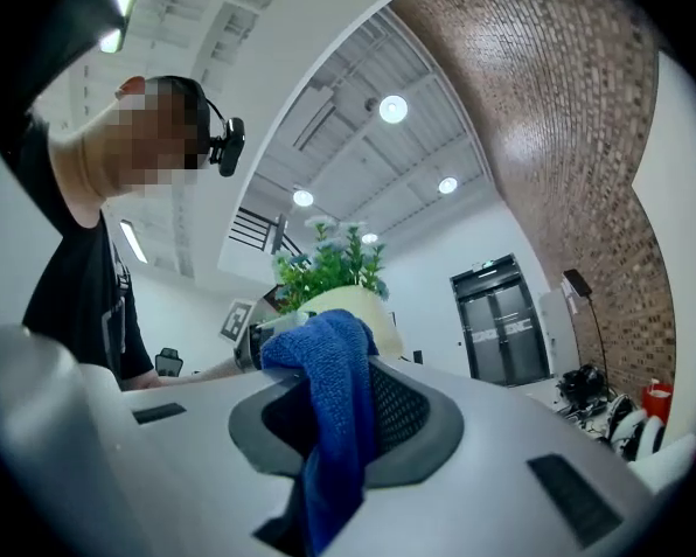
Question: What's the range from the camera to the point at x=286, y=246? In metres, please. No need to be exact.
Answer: 4.0

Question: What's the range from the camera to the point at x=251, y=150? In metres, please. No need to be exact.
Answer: 1.1

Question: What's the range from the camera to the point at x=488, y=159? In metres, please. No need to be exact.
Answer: 3.5

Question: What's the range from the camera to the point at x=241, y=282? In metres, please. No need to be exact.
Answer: 3.1

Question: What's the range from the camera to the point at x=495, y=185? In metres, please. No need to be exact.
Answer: 4.2

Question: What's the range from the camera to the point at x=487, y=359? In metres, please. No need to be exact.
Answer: 3.8

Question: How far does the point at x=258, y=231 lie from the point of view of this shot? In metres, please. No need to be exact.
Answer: 3.8

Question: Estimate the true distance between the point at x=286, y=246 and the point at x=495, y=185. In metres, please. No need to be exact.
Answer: 6.5

